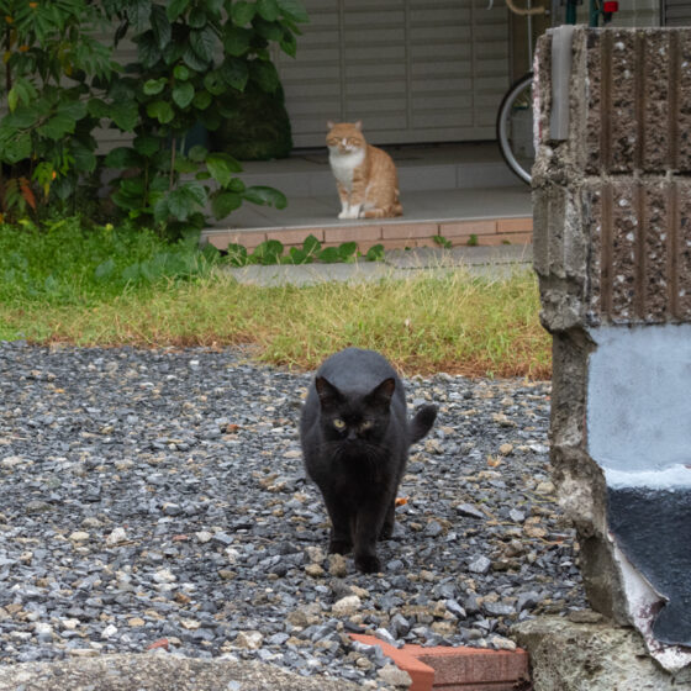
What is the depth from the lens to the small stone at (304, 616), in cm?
545.3
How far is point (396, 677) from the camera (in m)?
4.94
